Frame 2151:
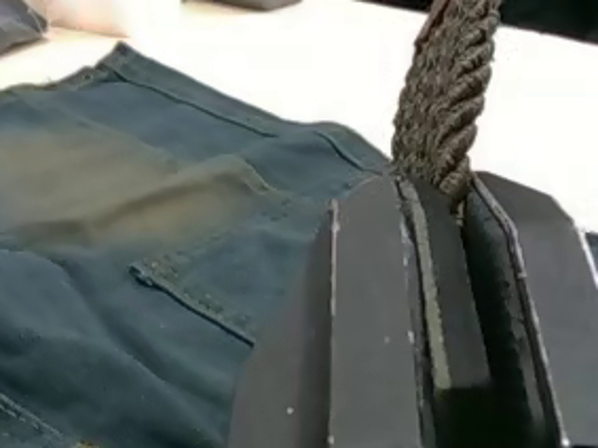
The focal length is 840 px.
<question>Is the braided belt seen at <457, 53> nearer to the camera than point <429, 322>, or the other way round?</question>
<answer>Point <429, 322> is the nearer one.</answer>
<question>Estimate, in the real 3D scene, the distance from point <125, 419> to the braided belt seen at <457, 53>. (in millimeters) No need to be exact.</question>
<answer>Close to 193 mm.</answer>
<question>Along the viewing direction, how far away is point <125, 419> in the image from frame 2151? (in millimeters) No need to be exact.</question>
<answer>About 253 mm from the camera.</answer>
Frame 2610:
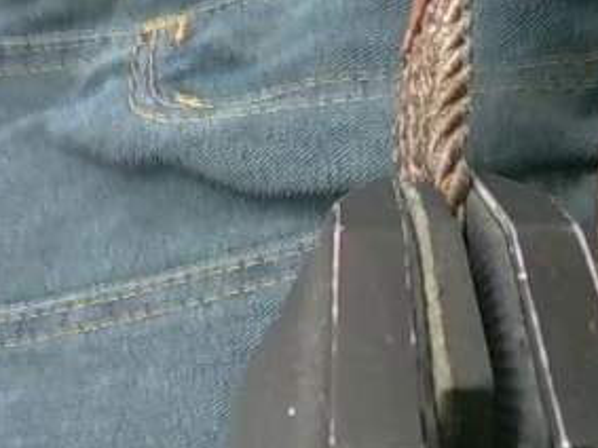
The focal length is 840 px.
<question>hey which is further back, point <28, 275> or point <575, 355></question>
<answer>It's point <28, 275>.</answer>
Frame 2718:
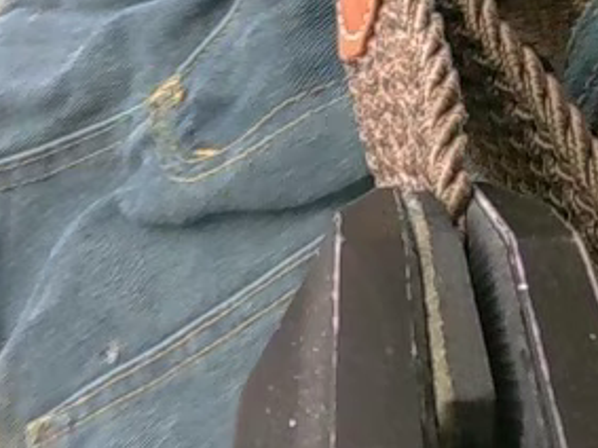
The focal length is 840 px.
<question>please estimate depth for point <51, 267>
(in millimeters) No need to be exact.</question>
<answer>Roughly 291 mm.</answer>
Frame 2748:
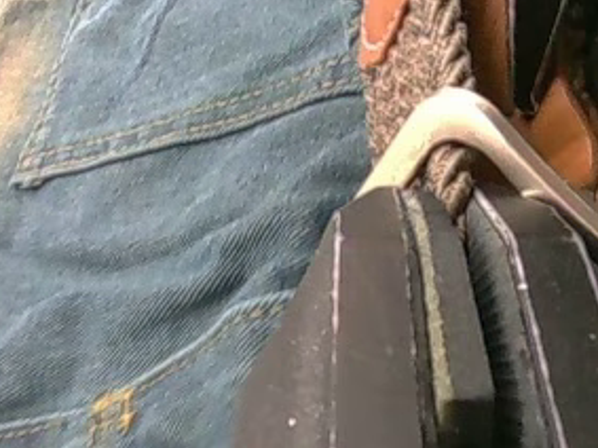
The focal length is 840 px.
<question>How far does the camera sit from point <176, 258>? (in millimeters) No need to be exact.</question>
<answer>Close to 214 mm.</answer>
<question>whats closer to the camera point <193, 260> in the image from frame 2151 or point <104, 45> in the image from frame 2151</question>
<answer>Point <193, 260> in the image from frame 2151 is nearer the lens.</answer>
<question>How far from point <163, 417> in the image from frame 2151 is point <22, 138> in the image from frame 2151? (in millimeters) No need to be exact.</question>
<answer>I'd say 256 mm.</answer>
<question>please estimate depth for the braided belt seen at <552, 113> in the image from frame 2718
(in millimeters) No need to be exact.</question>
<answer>Looks like 103 mm.</answer>
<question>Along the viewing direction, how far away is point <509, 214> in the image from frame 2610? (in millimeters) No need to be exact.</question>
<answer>76 mm.</answer>
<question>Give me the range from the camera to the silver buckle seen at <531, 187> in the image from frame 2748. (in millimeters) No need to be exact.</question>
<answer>88 mm from the camera.</answer>
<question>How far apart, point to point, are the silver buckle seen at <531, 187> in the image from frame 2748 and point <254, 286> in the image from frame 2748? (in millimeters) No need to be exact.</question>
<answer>My estimate is 112 mm.</answer>
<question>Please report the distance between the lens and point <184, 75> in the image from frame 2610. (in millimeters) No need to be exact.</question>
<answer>I'd say 214 mm.</answer>
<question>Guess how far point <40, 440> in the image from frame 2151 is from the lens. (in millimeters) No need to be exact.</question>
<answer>That's 248 mm.</answer>
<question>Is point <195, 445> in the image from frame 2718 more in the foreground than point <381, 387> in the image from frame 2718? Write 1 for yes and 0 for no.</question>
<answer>0</answer>
